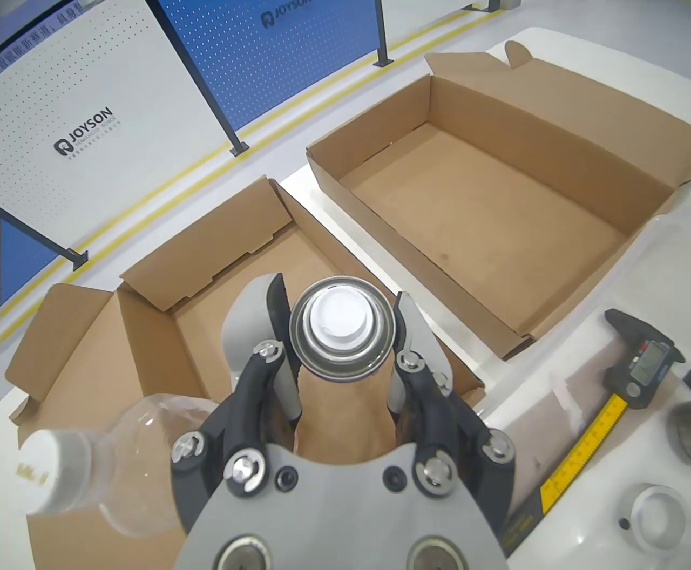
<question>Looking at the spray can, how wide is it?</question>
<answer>Approx. 4.6 centimetres.</answer>
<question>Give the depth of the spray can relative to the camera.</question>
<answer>Approx. 11.1 centimetres.</answer>
